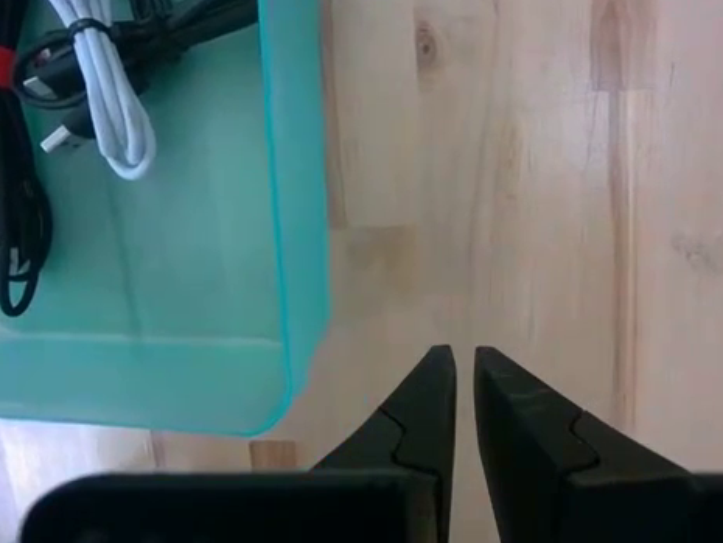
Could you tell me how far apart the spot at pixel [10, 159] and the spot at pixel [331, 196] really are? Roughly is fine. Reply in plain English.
The distance of the spot at pixel [10, 159] from the spot at pixel [331, 196] is about 14 centimetres.
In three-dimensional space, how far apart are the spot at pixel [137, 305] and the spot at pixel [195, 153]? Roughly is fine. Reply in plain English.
Between the spot at pixel [137, 305] and the spot at pixel [195, 153], the distance is 8 centimetres.
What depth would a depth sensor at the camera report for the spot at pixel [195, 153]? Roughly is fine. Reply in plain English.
The camera is separated from the spot at pixel [195, 153] by 23 centimetres.
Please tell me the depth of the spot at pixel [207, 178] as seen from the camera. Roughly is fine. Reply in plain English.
Relative to the camera, the spot at pixel [207, 178] sits at a depth of 23 centimetres.
